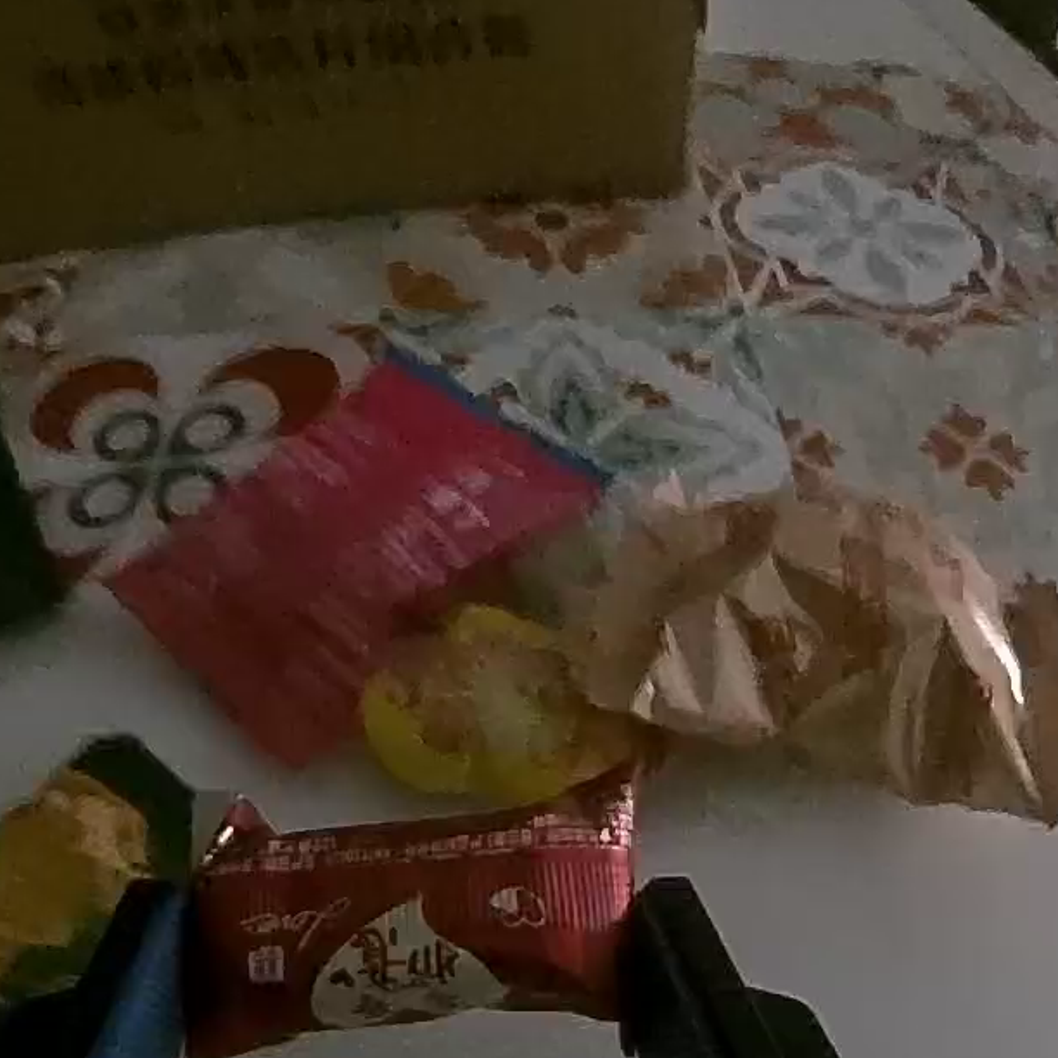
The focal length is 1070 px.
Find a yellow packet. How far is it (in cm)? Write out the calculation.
Location: (481, 714)
Opposite edges: (420, 796), (568, 659)
Apparent size = √((568 − 420)² + (796 − 659)²) = 202 px
Physical size ≈ 3.1 cm
Distance from the camera = focal length × physical size ÷ apparent size = 1070 × 3.1 ÷ 202 = 16.4 cm
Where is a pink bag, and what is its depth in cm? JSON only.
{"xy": [377, 533], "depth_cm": 17.6}
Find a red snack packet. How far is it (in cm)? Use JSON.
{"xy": [412, 930], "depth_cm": 10.8}
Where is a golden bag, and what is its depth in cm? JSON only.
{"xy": [861, 654], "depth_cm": 14.3}
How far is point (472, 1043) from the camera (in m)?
0.14
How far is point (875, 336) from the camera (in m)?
0.24
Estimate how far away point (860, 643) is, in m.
0.14
